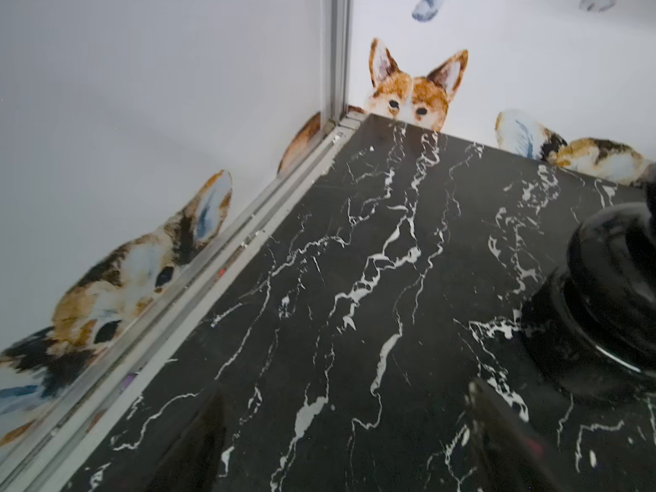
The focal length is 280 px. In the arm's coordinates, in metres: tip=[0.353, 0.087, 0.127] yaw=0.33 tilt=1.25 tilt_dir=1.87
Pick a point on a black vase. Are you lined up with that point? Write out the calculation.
Black vase: at (647, 313)
Where the gripper would land, going straight down: (334, 457)
Gap right in the picture ~ 0.148 m
Gap up in the picture ~ 0.040 m
Picture right, in the arm's axes = (cos(yaw), sin(yaw)) = (cos(0.33), sin(0.33)) = (0.946, 0.324)
Picture up, in the arm's axes = (-sin(yaw), cos(yaw)) = (-0.324, 0.946)
Move = gap right * picture right + gap up * picture up = 0.148 * (0.946, 0.324) + 0.040 * (-0.324, 0.946) = (0.127, 0.086) m
New position = tip + move = (0.353, 0.087) + (0.127, 0.086) = (0.480, 0.173) m
Distance to move = sqrt(0.127**2 + 0.086**2) = 0.153 m
Lined up (within 0.02 m)? 0.153 >= 0.02, so no
